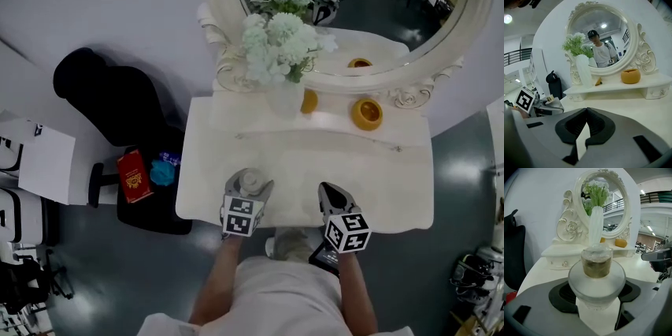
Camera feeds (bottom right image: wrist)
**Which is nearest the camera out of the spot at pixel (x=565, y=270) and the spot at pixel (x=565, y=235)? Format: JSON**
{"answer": "spot at pixel (x=565, y=270)"}

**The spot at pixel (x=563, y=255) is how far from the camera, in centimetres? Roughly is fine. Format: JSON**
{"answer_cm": 18}

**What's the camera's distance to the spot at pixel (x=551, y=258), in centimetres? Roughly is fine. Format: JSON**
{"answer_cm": 18}

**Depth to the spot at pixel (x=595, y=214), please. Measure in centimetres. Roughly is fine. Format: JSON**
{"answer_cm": 19}

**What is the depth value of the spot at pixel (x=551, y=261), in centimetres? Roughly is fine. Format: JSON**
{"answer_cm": 19}

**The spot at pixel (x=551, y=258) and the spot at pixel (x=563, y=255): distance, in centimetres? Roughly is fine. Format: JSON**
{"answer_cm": 6}

